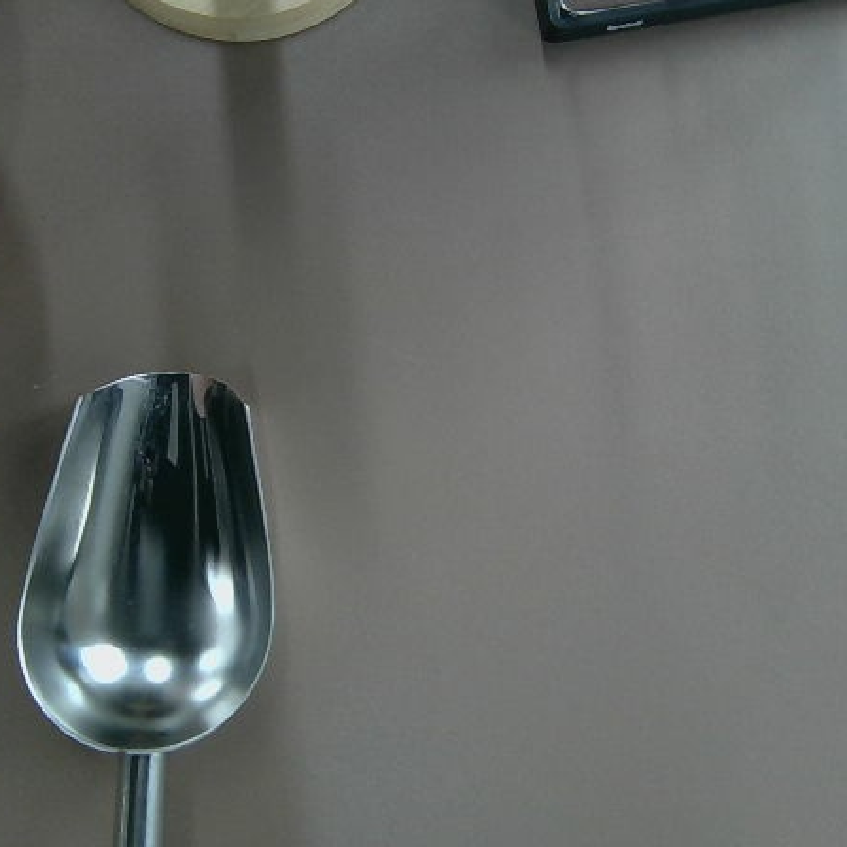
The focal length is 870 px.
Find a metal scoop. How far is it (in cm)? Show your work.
Pixel: (146, 590)
Edge pixels: (19, 610), (271, 610)
Apparent size = 271 - 19 = 252 px
Physical size ≈ 9.8 cm
Distance = focal length * physical size / apparent size = 870 * 9.8 / 252 = 33.8 cm
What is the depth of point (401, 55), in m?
0.389
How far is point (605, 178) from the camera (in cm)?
39.2
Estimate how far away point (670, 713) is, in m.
0.390
